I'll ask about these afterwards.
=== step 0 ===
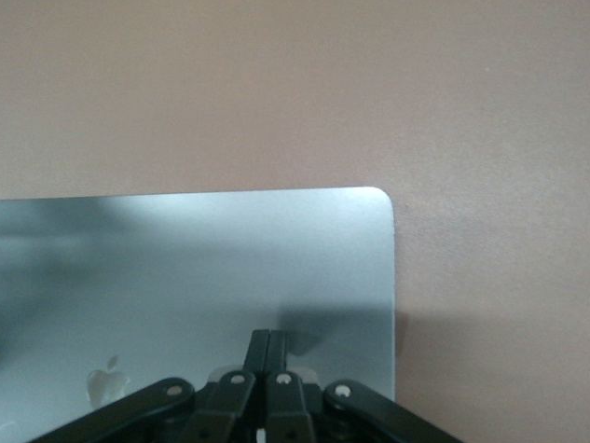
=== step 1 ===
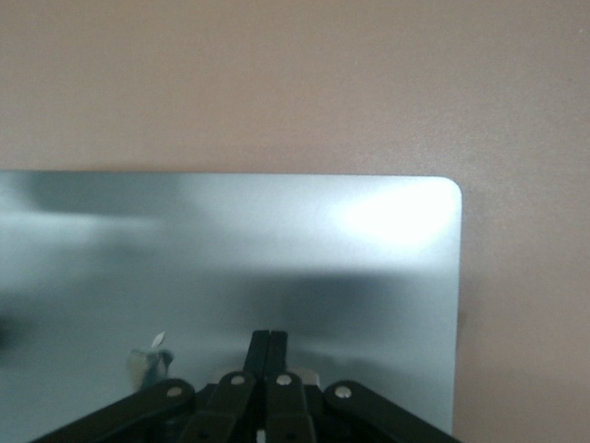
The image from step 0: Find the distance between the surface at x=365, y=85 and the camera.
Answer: 0.211 m
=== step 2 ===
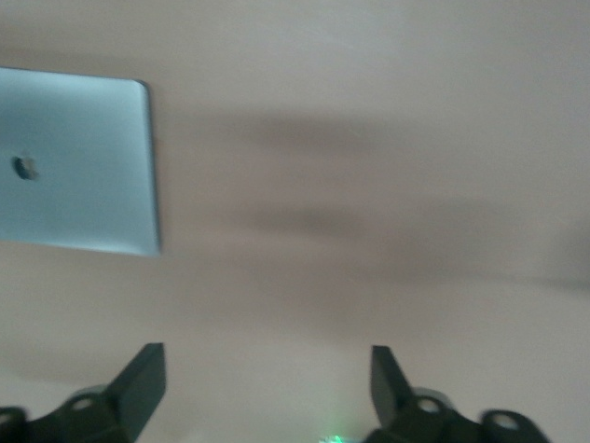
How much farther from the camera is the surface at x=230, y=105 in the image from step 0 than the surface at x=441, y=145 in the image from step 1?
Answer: 0.059 m
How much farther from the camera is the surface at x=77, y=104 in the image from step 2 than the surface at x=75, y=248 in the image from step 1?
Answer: 0.182 m
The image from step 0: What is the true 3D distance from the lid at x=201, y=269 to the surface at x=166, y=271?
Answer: 0.023 m
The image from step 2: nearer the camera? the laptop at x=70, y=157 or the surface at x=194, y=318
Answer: the laptop at x=70, y=157
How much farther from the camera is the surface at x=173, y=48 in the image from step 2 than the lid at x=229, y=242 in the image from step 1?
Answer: 0.184 m
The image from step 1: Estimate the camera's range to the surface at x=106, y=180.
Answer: 0.204 m
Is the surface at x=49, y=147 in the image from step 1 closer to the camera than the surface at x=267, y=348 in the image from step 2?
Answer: yes
